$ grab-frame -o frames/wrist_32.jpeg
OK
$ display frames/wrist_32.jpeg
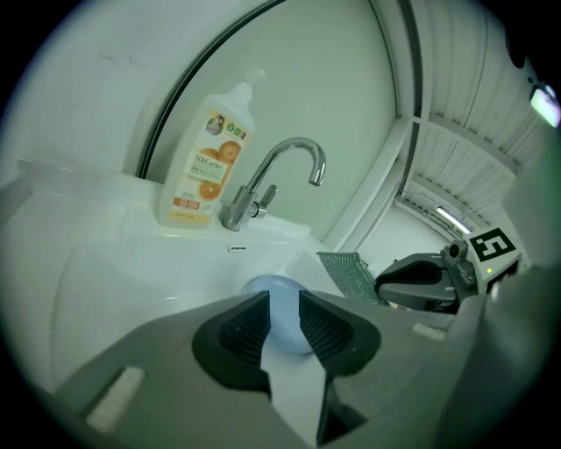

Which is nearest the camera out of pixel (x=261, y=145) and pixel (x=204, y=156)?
pixel (x=204, y=156)

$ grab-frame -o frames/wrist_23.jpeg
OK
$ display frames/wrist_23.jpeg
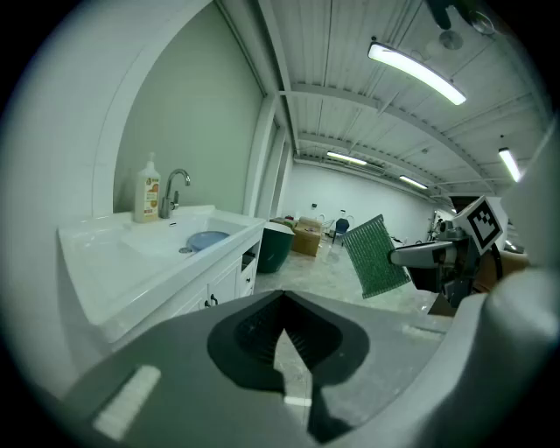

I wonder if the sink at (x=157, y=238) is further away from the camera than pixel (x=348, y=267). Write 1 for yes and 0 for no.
0

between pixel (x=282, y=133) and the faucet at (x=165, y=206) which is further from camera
pixel (x=282, y=133)

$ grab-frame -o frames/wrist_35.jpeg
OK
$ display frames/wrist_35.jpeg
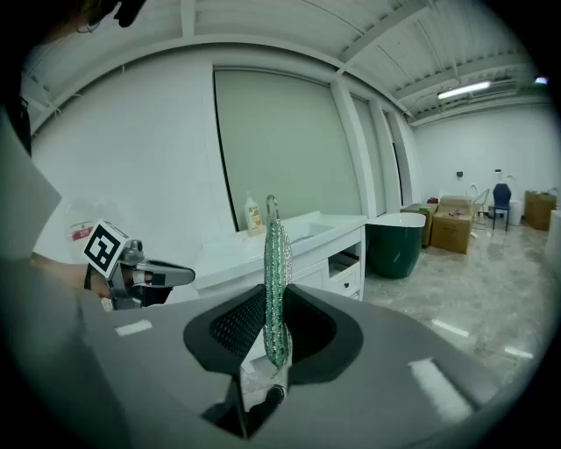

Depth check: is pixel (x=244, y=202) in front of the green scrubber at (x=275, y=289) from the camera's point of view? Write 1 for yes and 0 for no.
0

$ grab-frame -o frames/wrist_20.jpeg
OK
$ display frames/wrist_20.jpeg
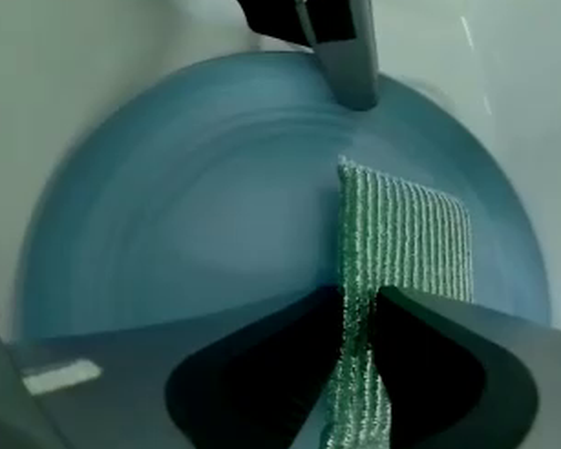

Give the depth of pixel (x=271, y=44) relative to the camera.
about 18.5 cm

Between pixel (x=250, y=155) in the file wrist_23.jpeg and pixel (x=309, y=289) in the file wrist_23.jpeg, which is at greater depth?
pixel (x=250, y=155) in the file wrist_23.jpeg

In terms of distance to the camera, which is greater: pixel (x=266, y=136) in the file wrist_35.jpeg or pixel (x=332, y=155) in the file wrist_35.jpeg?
pixel (x=332, y=155) in the file wrist_35.jpeg

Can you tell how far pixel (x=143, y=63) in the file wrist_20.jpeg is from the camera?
about 14.4 cm

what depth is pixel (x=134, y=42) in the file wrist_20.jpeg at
about 13.9 cm

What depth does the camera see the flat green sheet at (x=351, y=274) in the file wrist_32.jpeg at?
about 15.9 cm

